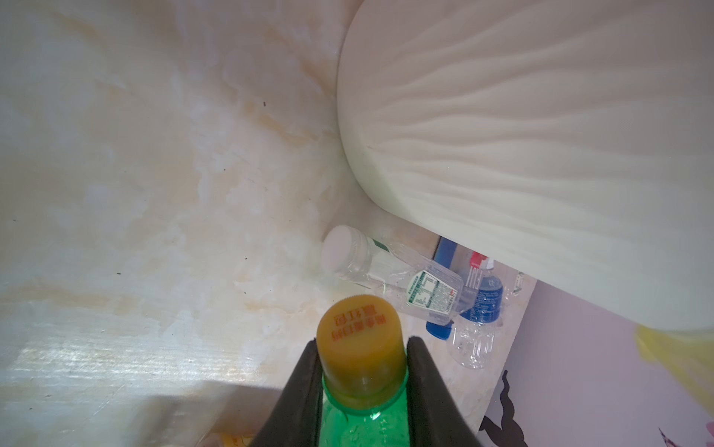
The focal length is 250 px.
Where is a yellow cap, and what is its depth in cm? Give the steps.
Position in the image: (360, 345)
Endpoints: (321, 361), (402, 343)
Span in pixels = √((402 − 321)² + (361 − 343)²) = 83 px
Actual span ≈ 2.7 cm
Distance = focal length × actual span / span in pixels = 250 × 2.7 / 83 = 8.1 cm
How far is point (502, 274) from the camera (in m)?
0.38
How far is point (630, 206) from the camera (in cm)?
7.8
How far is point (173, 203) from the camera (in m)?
0.16
